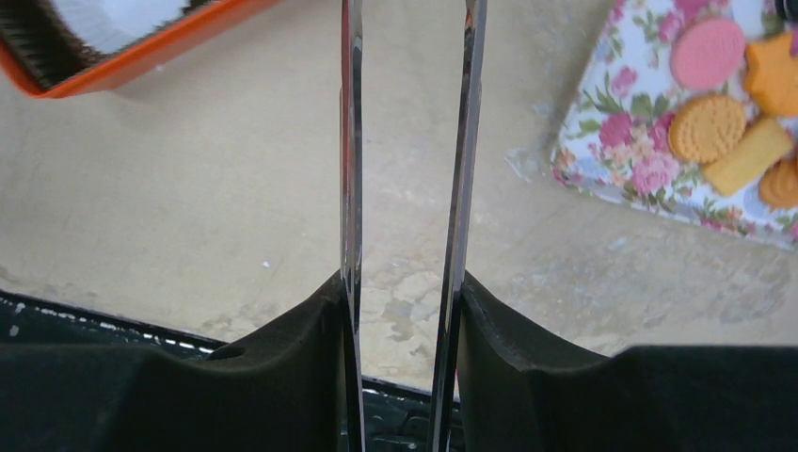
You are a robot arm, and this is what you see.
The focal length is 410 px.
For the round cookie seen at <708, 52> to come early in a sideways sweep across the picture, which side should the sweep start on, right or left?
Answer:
right
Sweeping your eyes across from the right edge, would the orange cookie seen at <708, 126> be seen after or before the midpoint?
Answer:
before
